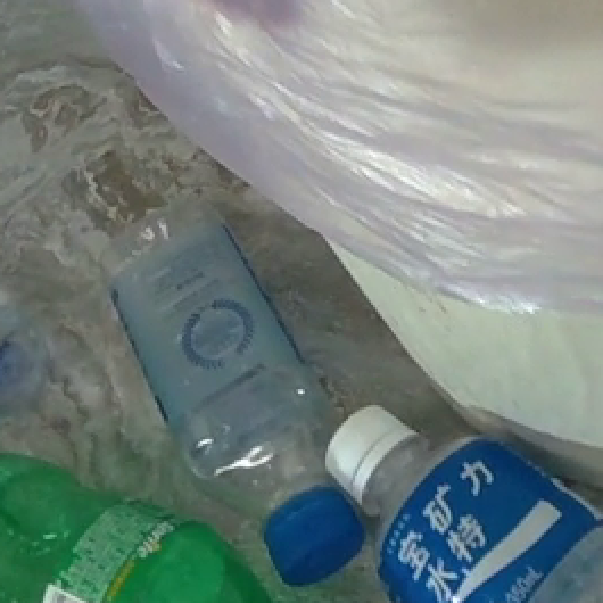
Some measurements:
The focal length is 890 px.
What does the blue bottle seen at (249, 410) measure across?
I'd estimate 5.3 centimetres.
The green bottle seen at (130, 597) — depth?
28.1 centimetres.
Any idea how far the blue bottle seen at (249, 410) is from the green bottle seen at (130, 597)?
I'd say 6.9 centimetres.
